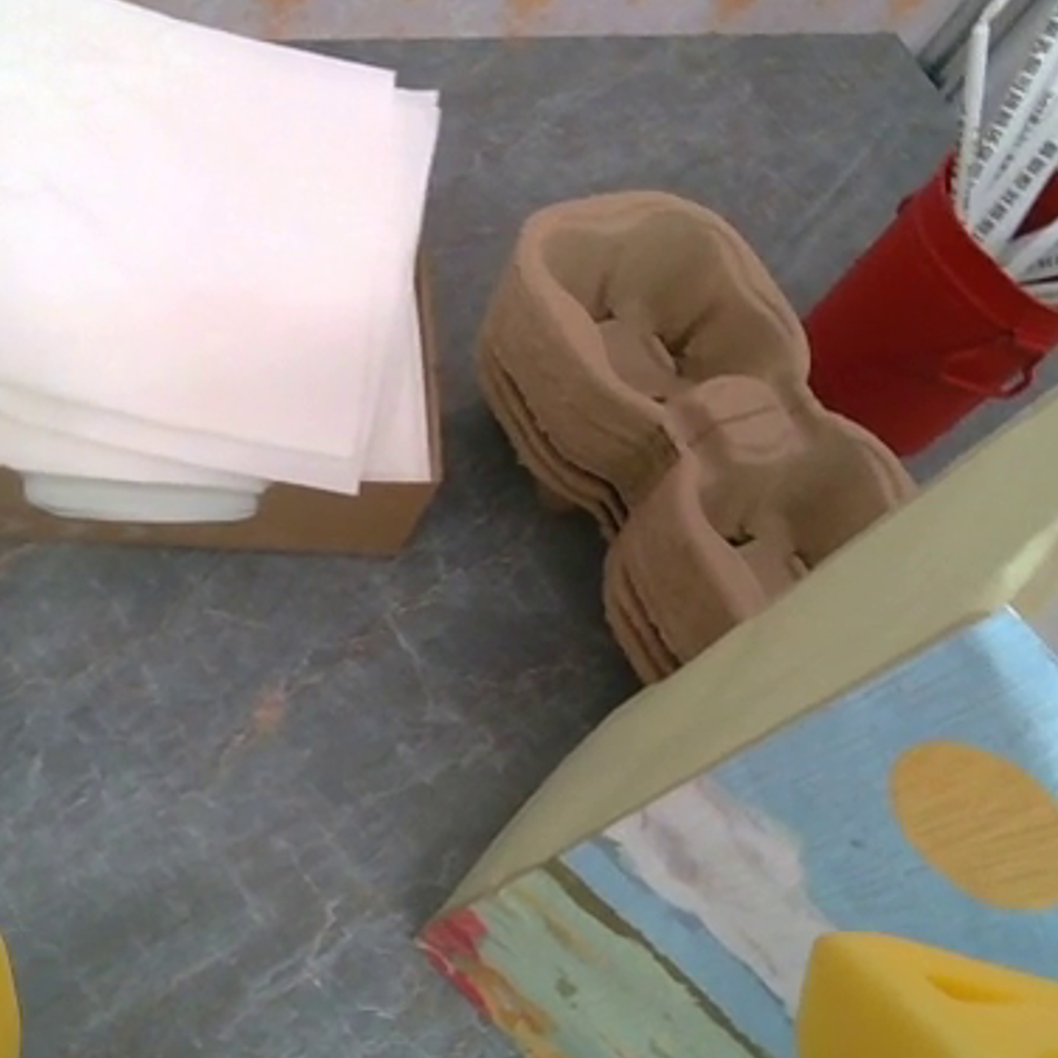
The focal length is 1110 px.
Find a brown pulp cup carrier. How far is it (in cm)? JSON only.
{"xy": [645, 358], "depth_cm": 45.0}
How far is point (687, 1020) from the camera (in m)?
0.27
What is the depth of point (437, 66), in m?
0.59
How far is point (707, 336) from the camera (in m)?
0.44
